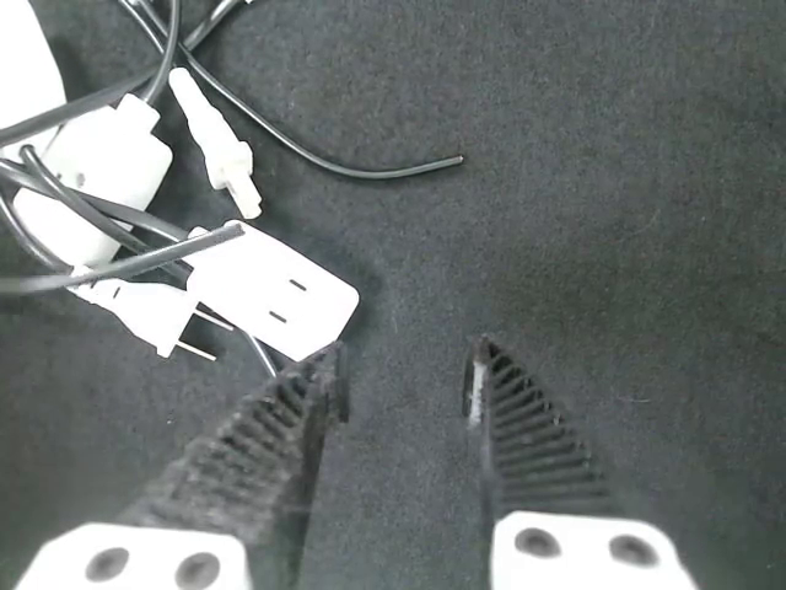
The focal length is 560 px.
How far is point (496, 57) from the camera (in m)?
0.193
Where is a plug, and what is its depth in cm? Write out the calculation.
Pixel: (227, 156)
Edge pixels: (196, 82), (252, 217)
Apparent size = √((252 - 196)² + (217 - 82)²) = 146 px
Real size ≈ 4.8 cm
Distance = focal length × real size / apparent size = 560 × 4.8 / 146 = 18.4 cm
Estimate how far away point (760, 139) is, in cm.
19.6
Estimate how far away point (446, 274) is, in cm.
19.7
